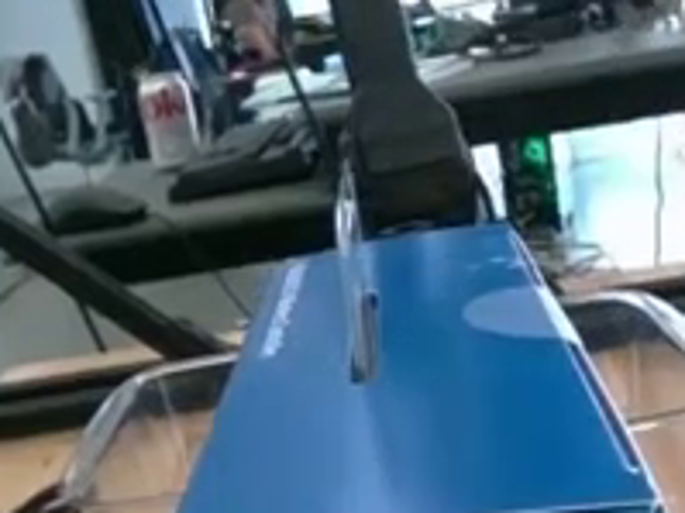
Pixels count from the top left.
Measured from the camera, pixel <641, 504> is 12.9 cm away.
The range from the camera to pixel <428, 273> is 25.2 cm.
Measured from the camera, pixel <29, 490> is 65.7 cm away.
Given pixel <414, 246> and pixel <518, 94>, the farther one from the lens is pixel <518, 94>.
